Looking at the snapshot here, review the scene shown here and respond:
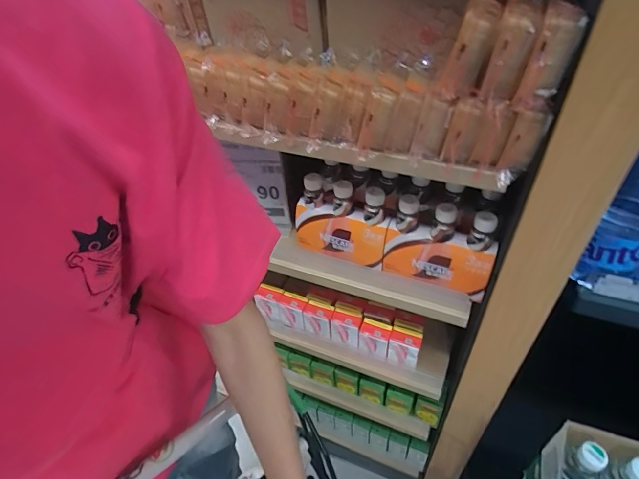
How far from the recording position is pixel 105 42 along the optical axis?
0.224 m

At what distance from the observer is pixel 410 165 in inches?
20.48

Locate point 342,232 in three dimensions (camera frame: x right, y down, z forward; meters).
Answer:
(0.042, -0.012, 0.703)

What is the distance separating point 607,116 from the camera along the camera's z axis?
371 millimetres

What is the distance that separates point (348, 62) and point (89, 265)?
442 millimetres

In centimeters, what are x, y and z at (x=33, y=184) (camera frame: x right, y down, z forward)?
(-15.2, -2.9, 21.2)

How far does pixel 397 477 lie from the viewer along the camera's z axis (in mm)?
1228

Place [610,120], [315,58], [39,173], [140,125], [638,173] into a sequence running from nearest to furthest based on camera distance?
[39,173] < [140,125] < [610,120] < [638,173] < [315,58]

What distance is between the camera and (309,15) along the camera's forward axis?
0.558 metres

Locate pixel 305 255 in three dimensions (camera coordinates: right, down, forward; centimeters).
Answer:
(-2.7, 3.1, 76.1)

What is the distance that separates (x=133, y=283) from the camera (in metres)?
0.325

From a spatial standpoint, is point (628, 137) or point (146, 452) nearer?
point (628, 137)

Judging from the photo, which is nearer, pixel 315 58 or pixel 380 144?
pixel 380 144

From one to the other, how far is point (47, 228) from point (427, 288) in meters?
0.563

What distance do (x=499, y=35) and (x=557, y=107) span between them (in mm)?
98

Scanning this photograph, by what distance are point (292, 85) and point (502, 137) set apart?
280mm

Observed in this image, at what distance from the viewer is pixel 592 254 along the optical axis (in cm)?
54.2

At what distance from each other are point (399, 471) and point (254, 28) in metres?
1.226

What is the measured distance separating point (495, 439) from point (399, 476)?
325mm

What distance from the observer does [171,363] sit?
52.1 cm

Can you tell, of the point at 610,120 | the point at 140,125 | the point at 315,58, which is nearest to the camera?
the point at 140,125

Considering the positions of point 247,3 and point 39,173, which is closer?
point 39,173

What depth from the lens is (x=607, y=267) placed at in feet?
1.752
